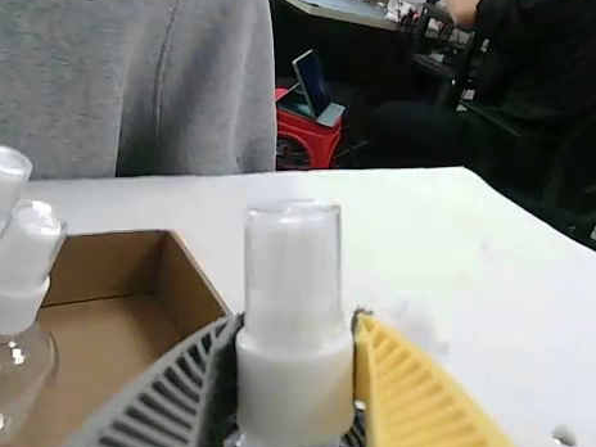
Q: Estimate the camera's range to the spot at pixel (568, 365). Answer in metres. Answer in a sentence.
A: The spot at pixel (568, 365) sits 0.44 metres from the camera.
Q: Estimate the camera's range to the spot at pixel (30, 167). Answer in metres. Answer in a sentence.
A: The spot at pixel (30, 167) sits 0.21 metres from the camera.
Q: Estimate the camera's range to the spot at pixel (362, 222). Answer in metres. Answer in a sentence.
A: The spot at pixel (362, 222) sits 0.56 metres from the camera.
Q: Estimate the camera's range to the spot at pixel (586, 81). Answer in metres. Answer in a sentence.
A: The spot at pixel (586, 81) sits 1.56 metres from the camera.
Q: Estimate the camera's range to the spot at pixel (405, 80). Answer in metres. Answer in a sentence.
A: The spot at pixel (405, 80) sits 2.36 metres from the camera.
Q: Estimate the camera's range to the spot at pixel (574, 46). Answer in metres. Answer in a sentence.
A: The spot at pixel (574, 46) sits 1.55 metres from the camera.
